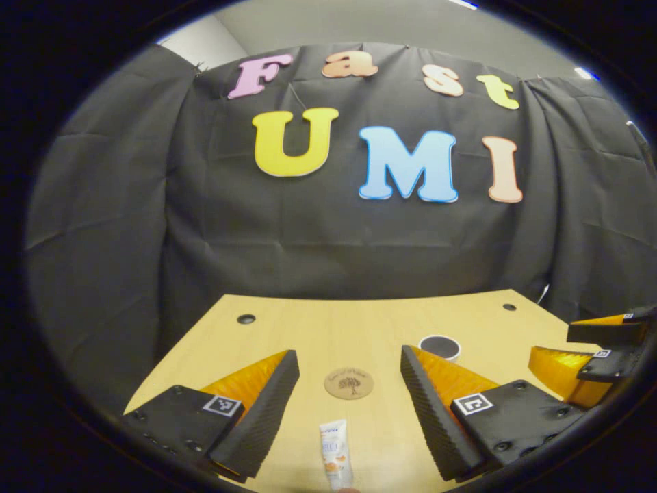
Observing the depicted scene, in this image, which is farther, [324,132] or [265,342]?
[324,132]

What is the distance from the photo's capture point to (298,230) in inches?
34.26

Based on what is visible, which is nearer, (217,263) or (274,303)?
(274,303)

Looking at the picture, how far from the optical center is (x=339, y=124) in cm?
78.3

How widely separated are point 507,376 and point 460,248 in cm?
65.0

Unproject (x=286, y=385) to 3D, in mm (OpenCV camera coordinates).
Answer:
(-29, 97, 108)

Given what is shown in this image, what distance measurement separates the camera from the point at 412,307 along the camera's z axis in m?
0.695

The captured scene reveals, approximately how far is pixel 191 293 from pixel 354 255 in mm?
862

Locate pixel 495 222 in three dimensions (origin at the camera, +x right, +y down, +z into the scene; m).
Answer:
(0.729, -0.126, 0.758)

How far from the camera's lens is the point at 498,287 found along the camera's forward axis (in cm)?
81.8

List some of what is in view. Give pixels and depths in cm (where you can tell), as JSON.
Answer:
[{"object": "wooden desktop", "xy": [336, 329], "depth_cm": 58.6}, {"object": "white toothpaste tube", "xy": [335, 452]}, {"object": "round cork coaster", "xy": [348, 383], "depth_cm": 36.2}, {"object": "white cup", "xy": [439, 346], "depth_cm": 35.6}]

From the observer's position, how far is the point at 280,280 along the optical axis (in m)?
0.913

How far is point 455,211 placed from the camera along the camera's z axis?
2.600 ft

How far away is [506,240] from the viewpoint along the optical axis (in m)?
0.769

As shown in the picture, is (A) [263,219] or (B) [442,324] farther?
(A) [263,219]

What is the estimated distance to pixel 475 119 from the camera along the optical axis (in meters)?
0.687

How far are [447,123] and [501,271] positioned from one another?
83.0 cm

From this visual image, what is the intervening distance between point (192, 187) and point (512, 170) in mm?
1482
